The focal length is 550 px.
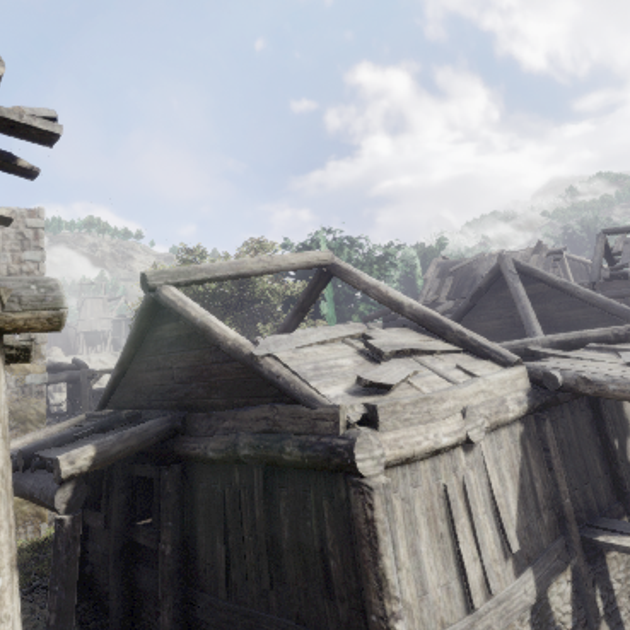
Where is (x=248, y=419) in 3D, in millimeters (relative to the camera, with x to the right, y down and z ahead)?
(-1125, 1617, 9261)

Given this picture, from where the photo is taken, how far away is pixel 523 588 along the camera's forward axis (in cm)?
937

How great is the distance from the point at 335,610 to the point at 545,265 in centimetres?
2687

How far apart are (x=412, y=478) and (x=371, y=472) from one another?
36.9 inches

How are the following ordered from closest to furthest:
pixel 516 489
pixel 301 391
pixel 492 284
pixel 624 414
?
pixel 301 391 < pixel 516 489 < pixel 624 414 < pixel 492 284

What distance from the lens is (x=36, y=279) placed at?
295 centimetres

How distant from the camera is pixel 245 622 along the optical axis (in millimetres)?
9221

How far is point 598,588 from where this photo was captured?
36.4 ft

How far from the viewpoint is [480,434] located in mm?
9433

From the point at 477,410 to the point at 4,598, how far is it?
26.0ft

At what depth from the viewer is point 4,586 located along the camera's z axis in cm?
276

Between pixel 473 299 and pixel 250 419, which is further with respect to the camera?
pixel 473 299

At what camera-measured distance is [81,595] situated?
1343 cm

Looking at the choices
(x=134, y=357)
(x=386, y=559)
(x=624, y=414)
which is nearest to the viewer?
(x=386, y=559)

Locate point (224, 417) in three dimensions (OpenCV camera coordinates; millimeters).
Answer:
(-1610, 1694, 9816)

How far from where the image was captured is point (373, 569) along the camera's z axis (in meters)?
7.29

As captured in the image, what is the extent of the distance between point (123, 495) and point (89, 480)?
86.2 inches

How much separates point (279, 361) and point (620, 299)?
22689mm

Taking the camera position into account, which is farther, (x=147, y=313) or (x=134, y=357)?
(x=134, y=357)

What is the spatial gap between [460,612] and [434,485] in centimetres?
158

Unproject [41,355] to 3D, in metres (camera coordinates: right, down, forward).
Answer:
(-9.24, 1.29, 18.21)

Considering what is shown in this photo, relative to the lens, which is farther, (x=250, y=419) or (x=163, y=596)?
(x=163, y=596)

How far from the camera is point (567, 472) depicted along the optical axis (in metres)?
11.3
